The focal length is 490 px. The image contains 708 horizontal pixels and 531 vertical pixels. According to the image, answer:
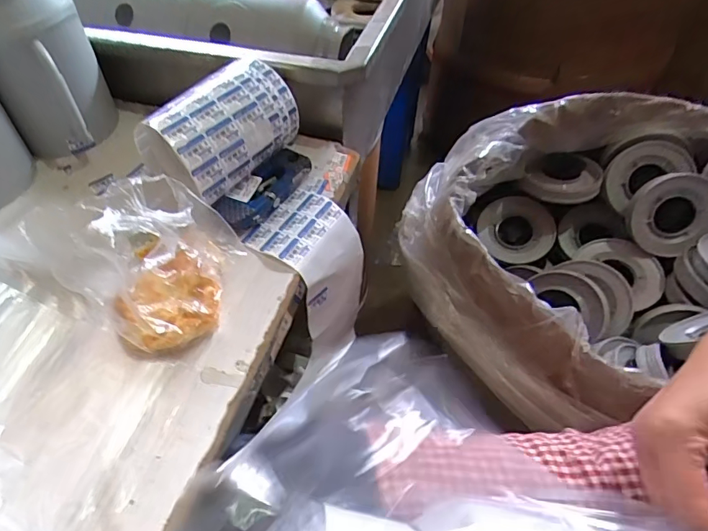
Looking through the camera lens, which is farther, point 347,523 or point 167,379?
point 167,379

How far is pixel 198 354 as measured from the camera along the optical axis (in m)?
0.422

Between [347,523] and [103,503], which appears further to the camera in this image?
[103,503]

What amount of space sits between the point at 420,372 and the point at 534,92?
1.297m

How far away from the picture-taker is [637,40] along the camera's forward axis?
50.83 inches

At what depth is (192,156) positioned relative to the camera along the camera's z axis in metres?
0.458

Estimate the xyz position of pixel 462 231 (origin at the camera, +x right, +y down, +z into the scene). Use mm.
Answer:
(143, -46, 675)

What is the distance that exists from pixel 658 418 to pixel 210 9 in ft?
2.376

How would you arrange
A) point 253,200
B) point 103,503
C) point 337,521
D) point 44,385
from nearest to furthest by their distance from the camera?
point 337,521
point 103,503
point 44,385
point 253,200

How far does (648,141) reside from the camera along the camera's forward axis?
34.30 inches

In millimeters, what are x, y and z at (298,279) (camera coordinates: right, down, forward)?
(-57, 14, 488)

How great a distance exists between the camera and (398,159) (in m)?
1.683

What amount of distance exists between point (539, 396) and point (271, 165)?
0.420 m

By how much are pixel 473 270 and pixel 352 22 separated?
481mm

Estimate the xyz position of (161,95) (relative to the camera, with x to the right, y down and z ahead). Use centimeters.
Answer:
(-27.0, -23.8, 65.0)

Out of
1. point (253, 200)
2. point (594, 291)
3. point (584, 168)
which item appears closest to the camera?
point (253, 200)

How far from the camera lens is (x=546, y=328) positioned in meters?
0.593

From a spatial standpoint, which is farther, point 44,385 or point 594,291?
point 594,291

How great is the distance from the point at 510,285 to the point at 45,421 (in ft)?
1.673

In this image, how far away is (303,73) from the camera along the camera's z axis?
0.561 meters

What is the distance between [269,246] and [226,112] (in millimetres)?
144

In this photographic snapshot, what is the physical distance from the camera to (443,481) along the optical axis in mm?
370

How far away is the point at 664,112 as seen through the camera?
874 millimetres
